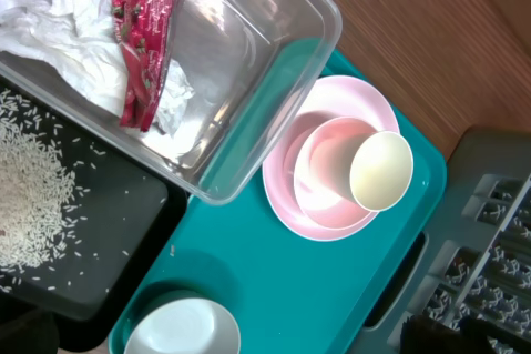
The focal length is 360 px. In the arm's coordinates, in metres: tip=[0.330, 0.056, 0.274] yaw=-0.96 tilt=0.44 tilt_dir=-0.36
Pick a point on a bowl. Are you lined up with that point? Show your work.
Bowl: pixel (324, 167)
Spot straight below the gripper: (124, 178)
Offset right in the image ≈ 0.193 m
Offset up in the image ≈ 0.012 m
Image right, in the arm's axes = (cos(yaw), sin(yaw)) = (cos(-0.96), sin(-0.96)) = (0.574, -0.819)
Image up, in the arm's axes = (-sin(yaw), cos(yaw)) = (0.819, 0.574)
Move = offset right × image right + offset up × image up = 0.193 × (0.574, -0.819) + 0.012 × (0.819, 0.574) = (0.121, -0.151) m
Target = tip + move = (0.330, 0.056) + (0.121, -0.151) = (0.451, -0.095) m
Distance to move = √(0.121² + (-0.151)²) = 0.193 m
Lined up (within 0.02 m)? 0.193 ≥ 0.02, so no
